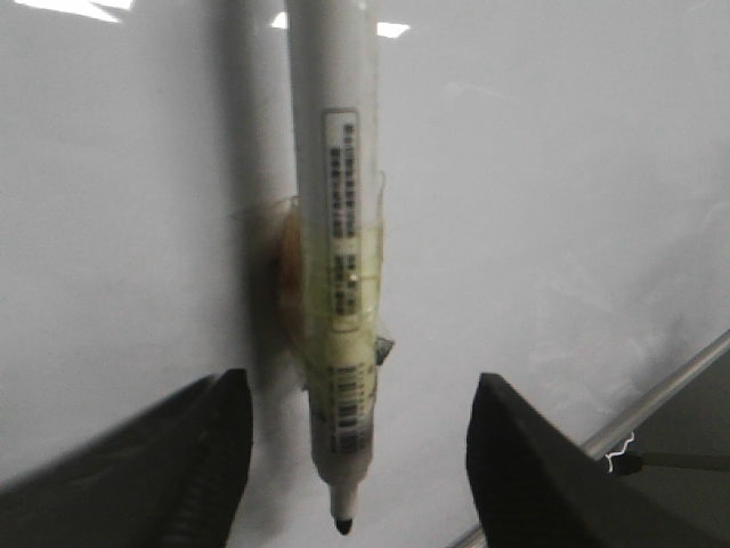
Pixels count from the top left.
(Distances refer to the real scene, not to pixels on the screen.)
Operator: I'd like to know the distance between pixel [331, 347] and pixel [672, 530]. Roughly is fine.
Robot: 6 cm
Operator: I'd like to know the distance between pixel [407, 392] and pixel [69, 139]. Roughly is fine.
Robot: 12 cm
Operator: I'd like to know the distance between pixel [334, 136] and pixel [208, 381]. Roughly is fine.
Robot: 6 cm
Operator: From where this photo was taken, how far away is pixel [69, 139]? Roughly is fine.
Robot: 9 cm
